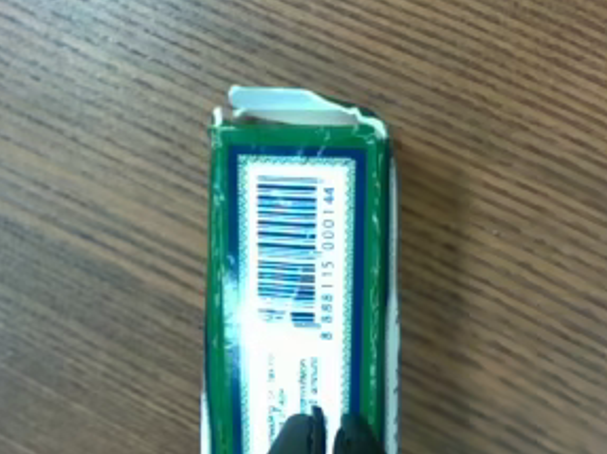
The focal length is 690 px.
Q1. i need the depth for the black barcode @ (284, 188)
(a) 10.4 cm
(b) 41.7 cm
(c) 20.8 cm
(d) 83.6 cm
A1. (a) 10.4 cm

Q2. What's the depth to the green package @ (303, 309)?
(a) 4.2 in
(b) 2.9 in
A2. (a) 4.2 in

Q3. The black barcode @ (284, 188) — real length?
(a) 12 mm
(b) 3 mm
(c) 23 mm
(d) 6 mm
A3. (c) 23 mm

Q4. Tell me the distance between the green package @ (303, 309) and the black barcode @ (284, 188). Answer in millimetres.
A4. 19 mm.

